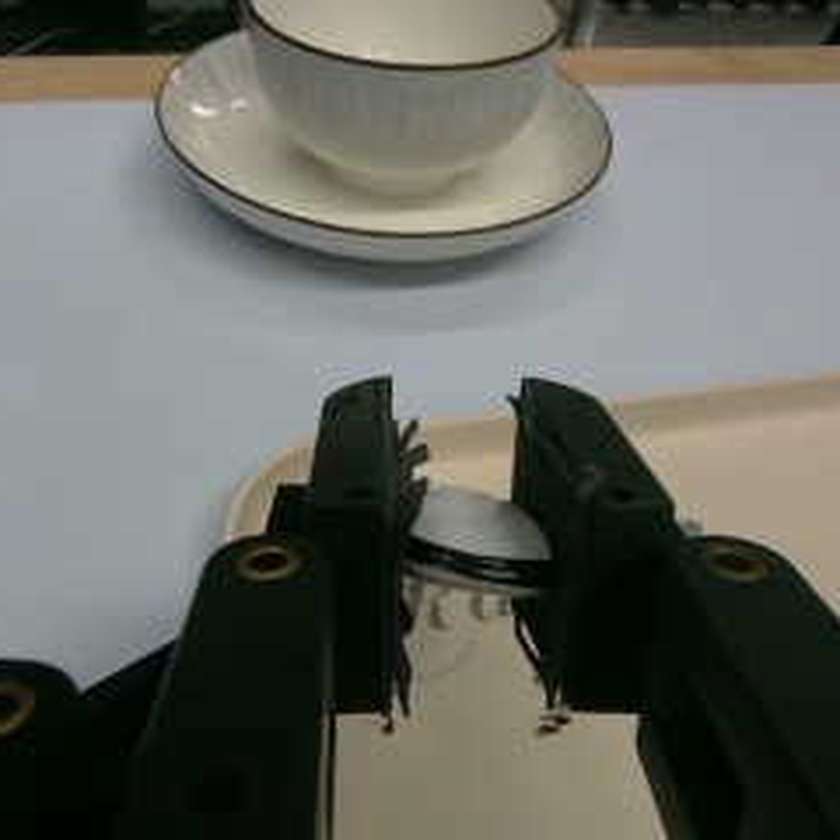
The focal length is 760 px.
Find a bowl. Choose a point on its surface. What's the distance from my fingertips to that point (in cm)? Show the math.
Where the fingertips would meet: pixel (450, 470), depth ≈ 11.4 cm
Bowl: pixel (404, 82), depth ≈ 24.1 cm
Forward = object depth - fingertip depth = 24.1 - 11.4 = 12.7 cm
Right of the fingertips ≈ -0.4 cm
Down from the fingertips ≈ -11.5 cm
Total distance = √(forward² + right² + down²) = √(12.7² + (-0.4)² + (-11.5)²) = 17.1 cm
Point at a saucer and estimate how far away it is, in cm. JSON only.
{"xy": [246, 166], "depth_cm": 30.8}
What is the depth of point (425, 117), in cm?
25.2
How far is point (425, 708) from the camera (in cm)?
17.3
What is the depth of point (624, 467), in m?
0.085
